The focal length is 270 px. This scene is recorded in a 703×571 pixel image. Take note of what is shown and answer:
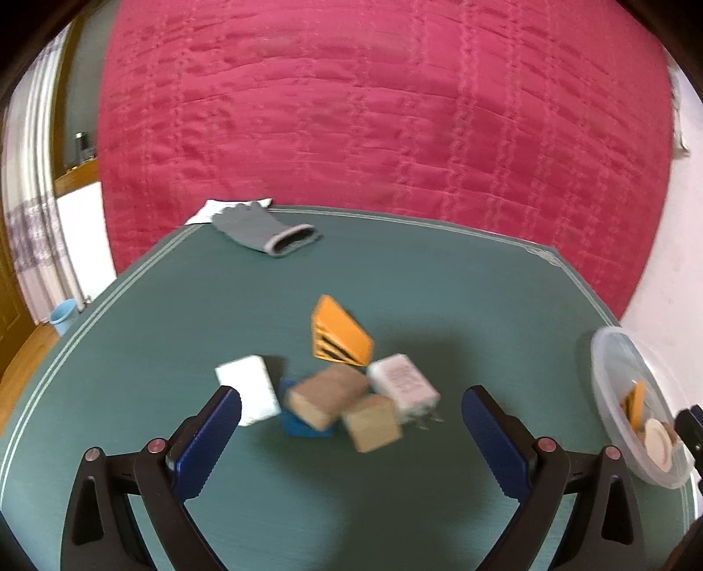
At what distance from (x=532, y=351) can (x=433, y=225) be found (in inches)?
12.62

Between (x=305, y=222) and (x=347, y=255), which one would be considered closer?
(x=347, y=255)

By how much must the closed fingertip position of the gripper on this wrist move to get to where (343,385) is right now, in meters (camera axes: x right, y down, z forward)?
(-0.006, 0.013, 0.032)

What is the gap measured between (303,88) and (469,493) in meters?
0.60

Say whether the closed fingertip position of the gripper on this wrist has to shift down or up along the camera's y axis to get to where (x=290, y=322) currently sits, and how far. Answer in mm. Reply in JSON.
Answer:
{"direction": "up", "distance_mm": 23}

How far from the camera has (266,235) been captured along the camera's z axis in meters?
0.34

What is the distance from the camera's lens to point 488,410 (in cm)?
8.1

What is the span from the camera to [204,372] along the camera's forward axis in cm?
18.5

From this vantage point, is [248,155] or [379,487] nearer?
[379,487]

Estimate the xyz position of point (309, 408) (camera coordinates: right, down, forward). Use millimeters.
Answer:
(-23, 54, 138)

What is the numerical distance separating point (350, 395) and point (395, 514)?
7.8 centimetres

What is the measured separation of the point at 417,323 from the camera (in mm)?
252

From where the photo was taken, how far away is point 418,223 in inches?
18.62

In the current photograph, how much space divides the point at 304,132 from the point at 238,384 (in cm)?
46.5

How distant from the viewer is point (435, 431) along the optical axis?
6.47 inches

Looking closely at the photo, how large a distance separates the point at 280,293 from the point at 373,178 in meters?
0.33

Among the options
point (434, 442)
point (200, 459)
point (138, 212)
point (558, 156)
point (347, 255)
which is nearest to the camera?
point (200, 459)

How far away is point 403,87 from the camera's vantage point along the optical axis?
365 millimetres

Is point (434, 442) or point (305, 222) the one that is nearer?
point (434, 442)

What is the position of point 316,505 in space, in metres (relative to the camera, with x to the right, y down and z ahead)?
(-0.020, 0.110, 0.121)

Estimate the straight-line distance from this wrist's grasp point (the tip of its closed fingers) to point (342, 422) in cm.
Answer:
5.4

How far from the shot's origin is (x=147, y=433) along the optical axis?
0.437 ft

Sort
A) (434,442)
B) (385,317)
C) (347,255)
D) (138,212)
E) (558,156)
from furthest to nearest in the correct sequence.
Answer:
(138,212), (558,156), (347,255), (385,317), (434,442)

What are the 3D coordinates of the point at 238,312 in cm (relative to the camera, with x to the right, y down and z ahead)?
(-11.0, 0.3, 24.4)

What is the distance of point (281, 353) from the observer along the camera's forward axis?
210 millimetres

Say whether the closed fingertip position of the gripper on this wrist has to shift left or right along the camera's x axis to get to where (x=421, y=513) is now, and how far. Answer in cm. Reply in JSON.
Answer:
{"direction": "right", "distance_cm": 3.9}

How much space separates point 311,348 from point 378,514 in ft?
0.45
